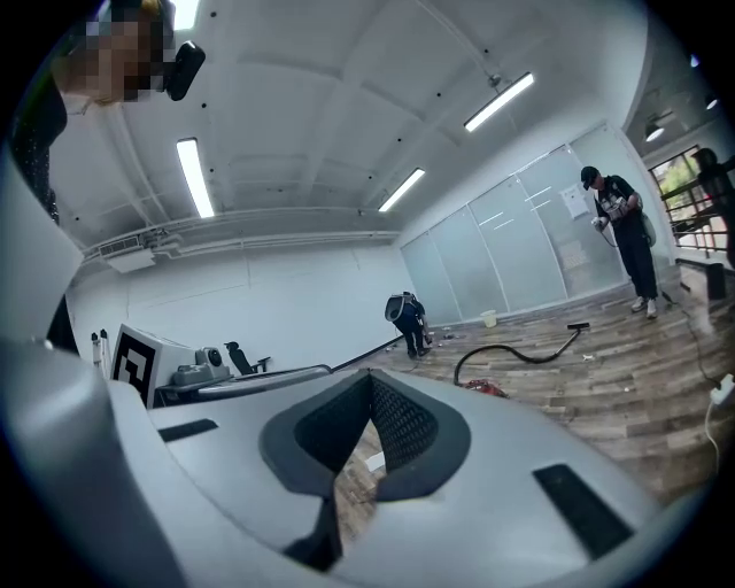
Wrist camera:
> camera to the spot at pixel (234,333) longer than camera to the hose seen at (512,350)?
Yes
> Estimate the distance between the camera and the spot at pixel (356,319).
4.06 meters
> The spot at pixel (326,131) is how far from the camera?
2.15 meters
